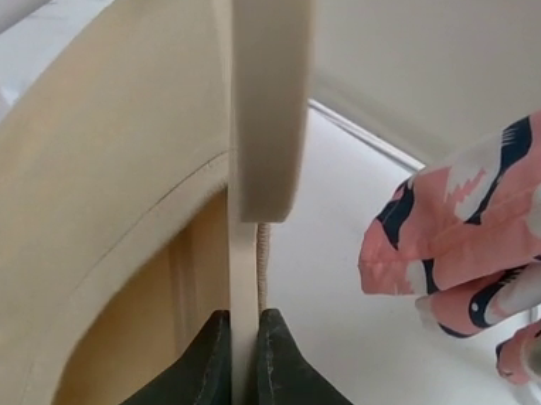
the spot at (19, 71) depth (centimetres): 76.4
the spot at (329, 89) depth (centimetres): 74.8
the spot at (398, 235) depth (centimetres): 28.9
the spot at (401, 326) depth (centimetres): 58.6
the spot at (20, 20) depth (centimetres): 83.6
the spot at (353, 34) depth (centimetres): 65.3
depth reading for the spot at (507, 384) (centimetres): 55.6
